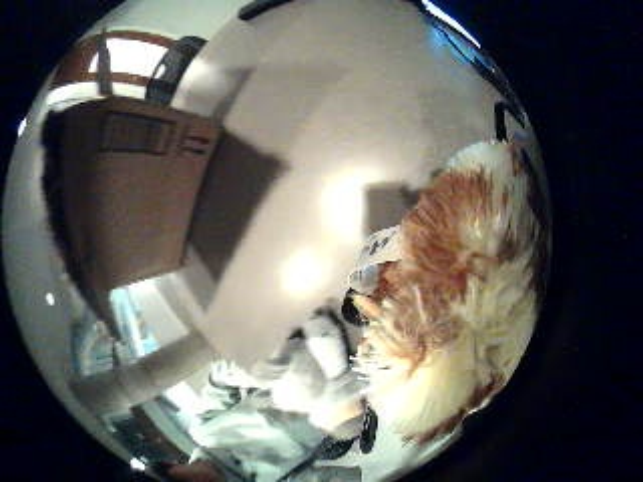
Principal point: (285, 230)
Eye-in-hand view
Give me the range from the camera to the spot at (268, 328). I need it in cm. roughly 16.8 centimetres
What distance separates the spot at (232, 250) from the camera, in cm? roughly 18.3 centimetres
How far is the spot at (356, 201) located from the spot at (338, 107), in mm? roughly 81 millimetres
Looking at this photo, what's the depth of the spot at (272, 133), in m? roughly 0.138 metres
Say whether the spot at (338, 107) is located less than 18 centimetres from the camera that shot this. yes
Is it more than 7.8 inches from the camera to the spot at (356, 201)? no
